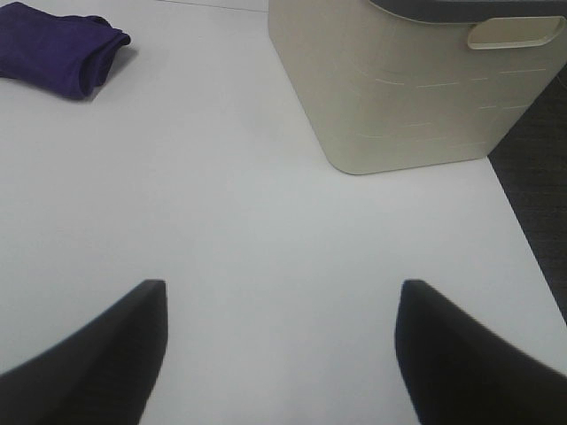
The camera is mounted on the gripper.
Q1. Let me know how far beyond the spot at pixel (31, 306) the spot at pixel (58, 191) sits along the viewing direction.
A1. 2.7 inches

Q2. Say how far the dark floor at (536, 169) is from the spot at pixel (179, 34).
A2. 54.3 inches

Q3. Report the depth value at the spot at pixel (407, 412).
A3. 13.2 inches

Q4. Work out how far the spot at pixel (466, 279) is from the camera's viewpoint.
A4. 16.3 inches

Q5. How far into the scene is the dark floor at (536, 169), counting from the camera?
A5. 60.4 inches

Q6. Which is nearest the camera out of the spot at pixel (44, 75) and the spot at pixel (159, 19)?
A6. the spot at pixel (44, 75)

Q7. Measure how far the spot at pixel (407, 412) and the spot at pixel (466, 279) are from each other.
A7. 5.4 inches

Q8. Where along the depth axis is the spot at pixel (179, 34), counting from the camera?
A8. 23.6 inches

